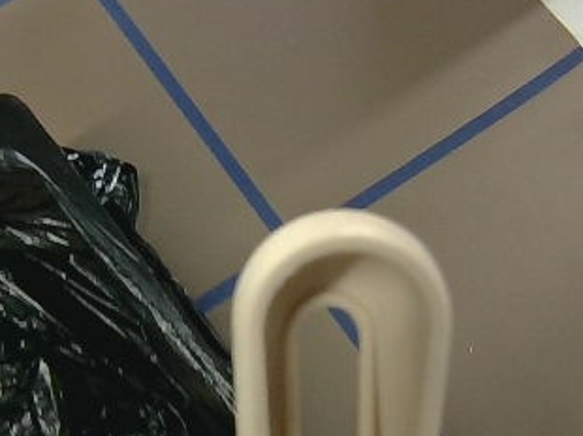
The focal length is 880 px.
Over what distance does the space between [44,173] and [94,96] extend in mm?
141

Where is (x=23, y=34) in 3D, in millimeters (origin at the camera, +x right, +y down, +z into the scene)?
(-165, -113, 547)

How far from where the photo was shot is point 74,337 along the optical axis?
46.4 centimetres

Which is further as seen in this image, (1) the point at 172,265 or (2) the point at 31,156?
(1) the point at 172,265

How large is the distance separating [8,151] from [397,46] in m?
0.267

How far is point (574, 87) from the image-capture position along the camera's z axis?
1.873 ft

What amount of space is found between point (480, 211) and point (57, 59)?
0.900 feet

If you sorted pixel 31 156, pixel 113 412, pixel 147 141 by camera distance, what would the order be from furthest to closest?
1. pixel 147 141
2. pixel 113 412
3. pixel 31 156

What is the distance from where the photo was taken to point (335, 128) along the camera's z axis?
0.546m

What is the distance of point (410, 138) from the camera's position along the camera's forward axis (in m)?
0.549

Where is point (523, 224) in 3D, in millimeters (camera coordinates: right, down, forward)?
(140, 4, 537)

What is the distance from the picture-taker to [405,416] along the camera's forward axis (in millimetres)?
142

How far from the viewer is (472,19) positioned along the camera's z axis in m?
0.580

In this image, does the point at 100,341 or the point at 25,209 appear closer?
the point at 25,209

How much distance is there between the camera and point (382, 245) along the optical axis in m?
0.130

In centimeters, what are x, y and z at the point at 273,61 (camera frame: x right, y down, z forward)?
(-1.1, -9.8, 55.7)

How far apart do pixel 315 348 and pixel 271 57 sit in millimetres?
187

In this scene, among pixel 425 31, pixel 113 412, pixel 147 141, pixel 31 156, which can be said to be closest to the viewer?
pixel 31 156

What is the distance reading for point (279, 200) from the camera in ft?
1.728

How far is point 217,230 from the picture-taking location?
517 millimetres

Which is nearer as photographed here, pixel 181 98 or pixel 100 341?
pixel 100 341

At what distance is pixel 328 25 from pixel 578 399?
275 mm

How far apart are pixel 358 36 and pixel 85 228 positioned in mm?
247
